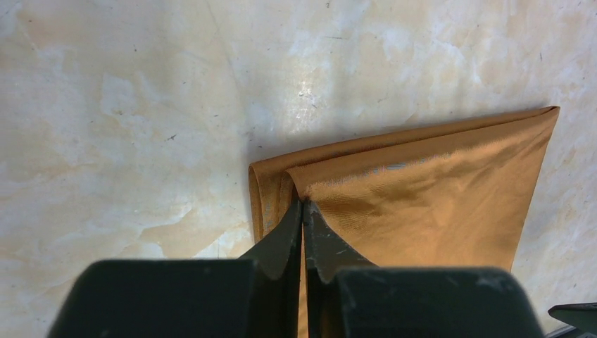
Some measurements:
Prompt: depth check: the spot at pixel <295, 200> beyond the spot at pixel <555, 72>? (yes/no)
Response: No

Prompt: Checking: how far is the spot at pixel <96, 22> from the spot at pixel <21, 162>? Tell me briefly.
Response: Just about 2.6 inches.

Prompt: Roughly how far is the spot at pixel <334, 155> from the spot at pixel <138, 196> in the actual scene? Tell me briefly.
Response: roughly 4.2 inches

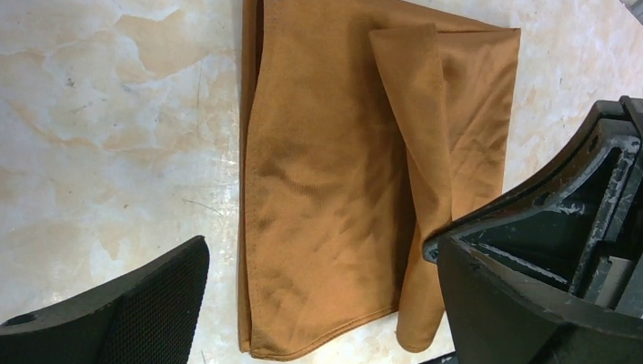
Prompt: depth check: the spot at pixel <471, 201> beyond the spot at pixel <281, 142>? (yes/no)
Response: Yes

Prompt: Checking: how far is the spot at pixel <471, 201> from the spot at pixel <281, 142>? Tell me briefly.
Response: Just about 8.4 inches.

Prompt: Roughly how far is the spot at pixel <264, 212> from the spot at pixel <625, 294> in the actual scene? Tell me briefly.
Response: roughly 7.3 inches

